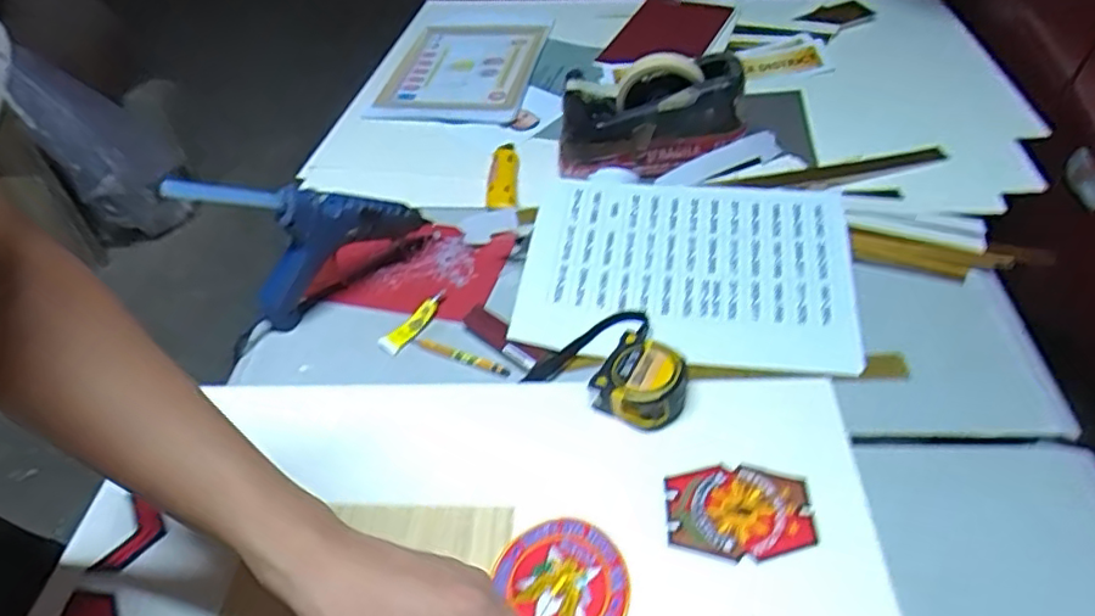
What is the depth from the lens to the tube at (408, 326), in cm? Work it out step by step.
Opposite edges: (382, 348), (444, 296)
Actual size across the view ≈ 7.7 cm
Apparent size = √((444 - 382)² + (348 - 296)²) = 81 px
Focal length ≈ 690 px
Distance = focal length × actual size / apparent size = 690 × 7.7 / 81 = 65.6 cm
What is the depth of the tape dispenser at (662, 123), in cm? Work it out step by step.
Opposite edges: (561, 125), (744, 124)
Actual size across the view ≈ 19.4 cm
Apparent size = √((744 - 561)² + (125 - 124)²) = 183 px
Distance = focal length × actual size / apparent size = 690 × 19.4 / 183 = 73.1 cm
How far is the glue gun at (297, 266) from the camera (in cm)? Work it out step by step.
Opposite edges: (160, 185), (425, 223)
Actual size across the view ≈ 24.6 cm
Apparent size = √((425 - 160)² + (223 - 185)²) = 268 px
Distance = focal length × actual size / apparent size = 690 × 24.6 / 268 = 63.3 cm
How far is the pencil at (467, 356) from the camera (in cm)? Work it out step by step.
Opposite edges: (415, 340), (510, 373)
Actual size across the view ≈ 8.9 cm
Apparent size = √((510 - 415)² + (373 - 340)²) = 101 px
Distance = focal length × actual size / apparent size = 690 × 8.9 / 101 = 60.8 cm
